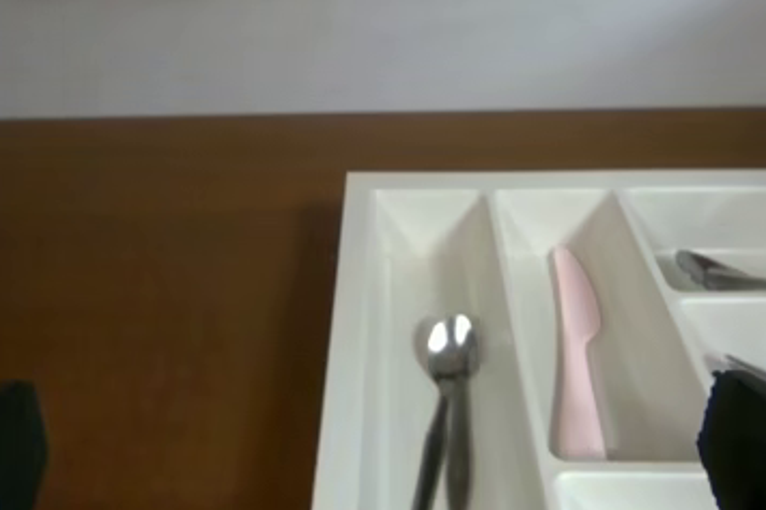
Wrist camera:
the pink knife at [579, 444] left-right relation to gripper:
right
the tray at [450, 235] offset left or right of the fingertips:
right: 5 cm
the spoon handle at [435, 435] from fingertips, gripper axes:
right: 3 cm, then down: 20 cm, then forward: 18 cm
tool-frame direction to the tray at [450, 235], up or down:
down
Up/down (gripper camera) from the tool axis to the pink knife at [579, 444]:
down
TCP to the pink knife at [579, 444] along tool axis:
17 cm
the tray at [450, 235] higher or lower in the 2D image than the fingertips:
higher
